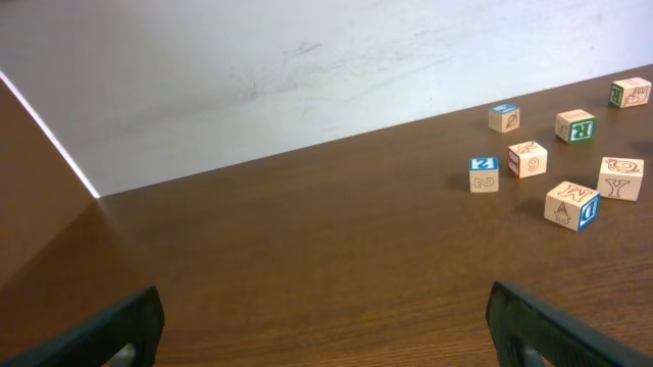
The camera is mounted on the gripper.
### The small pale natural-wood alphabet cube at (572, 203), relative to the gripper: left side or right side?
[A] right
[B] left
[A]

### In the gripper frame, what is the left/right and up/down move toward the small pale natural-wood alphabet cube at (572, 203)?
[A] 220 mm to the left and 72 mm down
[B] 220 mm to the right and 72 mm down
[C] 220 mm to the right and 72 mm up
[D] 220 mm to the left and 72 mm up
[B]

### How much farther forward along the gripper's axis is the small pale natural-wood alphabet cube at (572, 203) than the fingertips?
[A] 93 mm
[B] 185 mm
[B]

